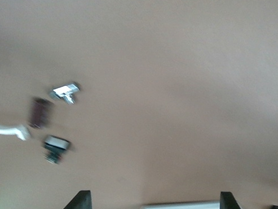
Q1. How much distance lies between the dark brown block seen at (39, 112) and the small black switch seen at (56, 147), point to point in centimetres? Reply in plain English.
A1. About 8.5 cm apart.

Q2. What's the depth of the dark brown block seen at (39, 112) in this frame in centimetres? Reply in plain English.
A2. Close to 46.5 cm.

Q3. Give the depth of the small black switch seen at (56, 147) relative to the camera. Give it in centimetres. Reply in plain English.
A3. The small black switch seen at (56, 147) sits about 49.4 cm away.

